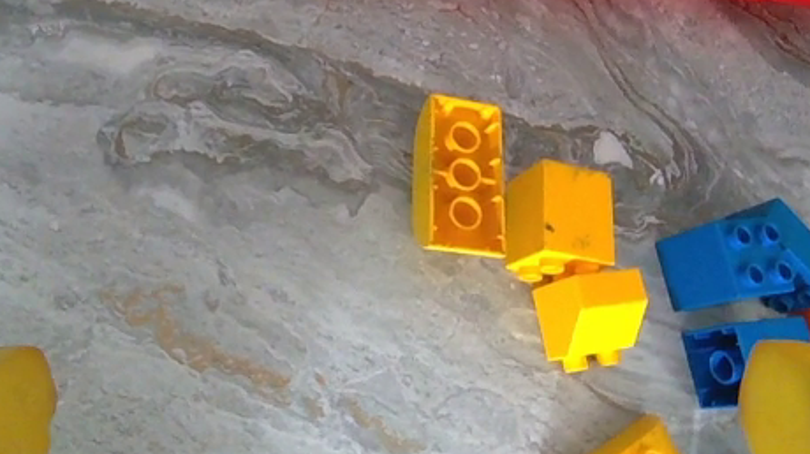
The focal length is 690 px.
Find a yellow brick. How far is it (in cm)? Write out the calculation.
Position in the image: (458, 146)
Edges: (414, 175), (502, 175)
Size in the image = 502 - 414 = 88 px
Actual size ≈ 3.5 cm
Depth = focal length * actual size / size in the image = 690 * 3.5 / 88 = 27.4 cm
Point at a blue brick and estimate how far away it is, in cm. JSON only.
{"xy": [717, 352], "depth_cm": 28.6}
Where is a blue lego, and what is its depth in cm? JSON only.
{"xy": [759, 252], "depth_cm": 28.6}
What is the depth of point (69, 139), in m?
0.249
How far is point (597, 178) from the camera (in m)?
0.281
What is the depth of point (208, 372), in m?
0.235
